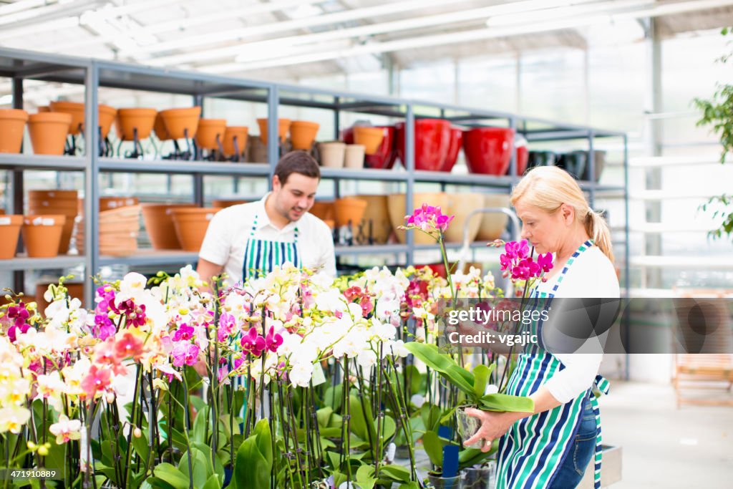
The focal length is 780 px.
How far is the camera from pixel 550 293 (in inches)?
64.9

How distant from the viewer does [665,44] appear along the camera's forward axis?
288 inches

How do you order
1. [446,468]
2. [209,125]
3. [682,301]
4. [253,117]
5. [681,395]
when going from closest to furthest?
[446,468] < [682,301] < [209,125] < [681,395] < [253,117]

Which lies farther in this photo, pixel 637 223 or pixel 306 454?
pixel 637 223

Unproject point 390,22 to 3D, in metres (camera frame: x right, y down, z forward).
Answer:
(0.25, -2.29, 8.08)

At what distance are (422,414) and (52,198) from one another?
2.25 metres

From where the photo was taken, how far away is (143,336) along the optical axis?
1262 mm

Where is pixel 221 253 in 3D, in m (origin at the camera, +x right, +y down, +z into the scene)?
(-0.52, 0.03, 2.83)

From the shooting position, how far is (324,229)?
2.97 meters

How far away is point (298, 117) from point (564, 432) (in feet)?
27.8

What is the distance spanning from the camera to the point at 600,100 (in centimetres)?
782

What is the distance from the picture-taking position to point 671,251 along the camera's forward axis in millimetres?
7270

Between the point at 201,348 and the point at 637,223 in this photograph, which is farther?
the point at 637,223

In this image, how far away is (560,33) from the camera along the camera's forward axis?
26.3 ft

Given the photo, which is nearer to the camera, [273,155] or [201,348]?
[201,348]

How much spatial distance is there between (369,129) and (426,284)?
252cm

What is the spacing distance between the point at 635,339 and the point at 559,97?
133 inches

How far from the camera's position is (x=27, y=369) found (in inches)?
50.1

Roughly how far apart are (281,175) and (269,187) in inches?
56.0

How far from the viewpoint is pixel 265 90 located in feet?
13.3

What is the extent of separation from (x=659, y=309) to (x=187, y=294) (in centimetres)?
622

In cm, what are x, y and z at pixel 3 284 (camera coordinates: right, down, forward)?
(-164, 18, 353)

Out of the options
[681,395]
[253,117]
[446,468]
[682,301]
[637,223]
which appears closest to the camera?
[446,468]
